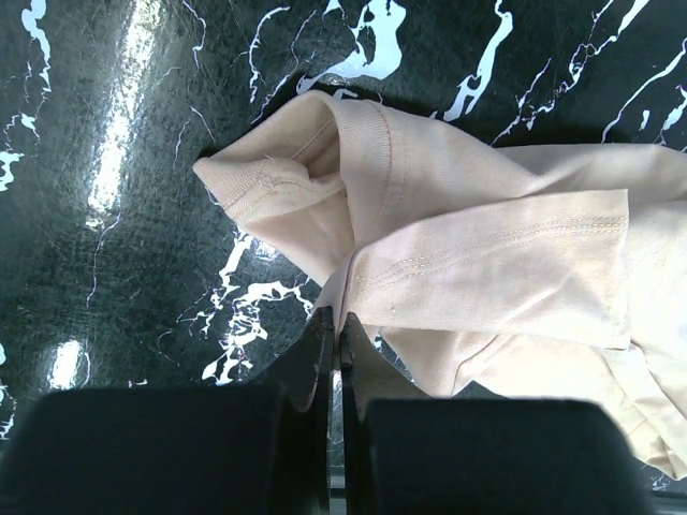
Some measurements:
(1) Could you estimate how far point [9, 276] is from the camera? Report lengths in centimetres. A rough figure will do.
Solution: I'd say 20 centimetres.
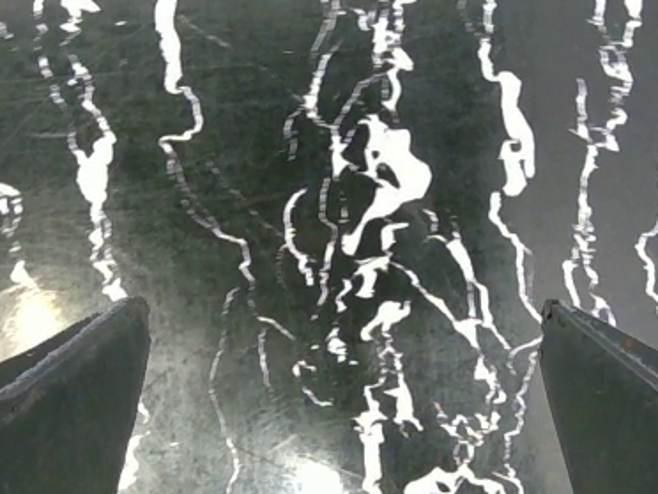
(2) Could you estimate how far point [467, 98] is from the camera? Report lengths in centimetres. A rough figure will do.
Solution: I'd say 29 centimetres.
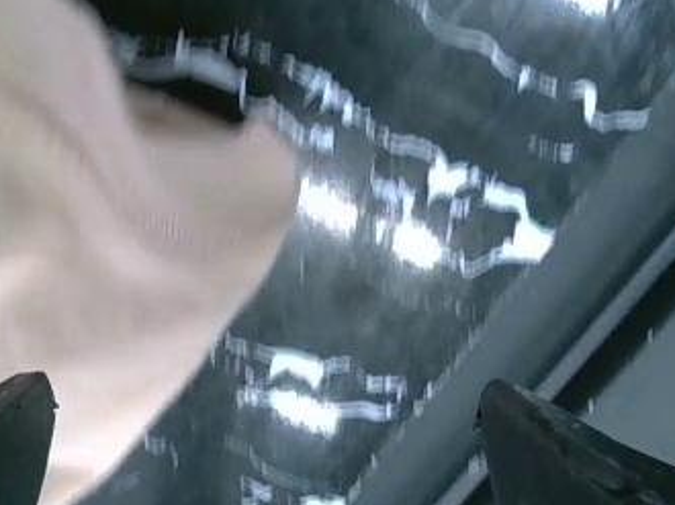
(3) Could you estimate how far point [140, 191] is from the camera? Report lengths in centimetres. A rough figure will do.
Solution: I'd say 17 centimetres.
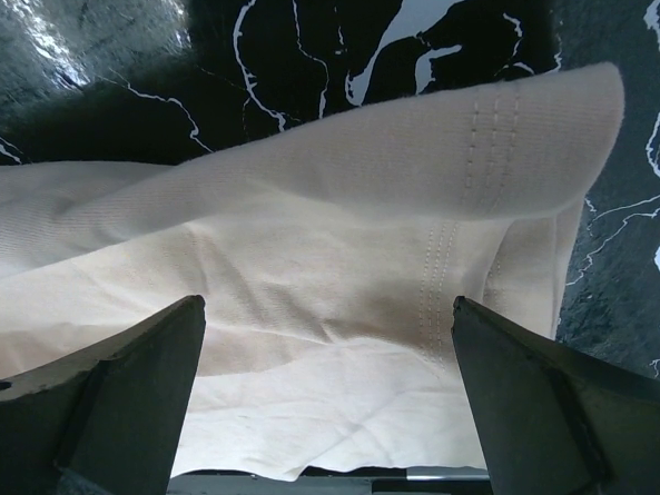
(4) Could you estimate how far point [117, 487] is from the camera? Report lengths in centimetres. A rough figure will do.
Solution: I'd say 9 centimetres.
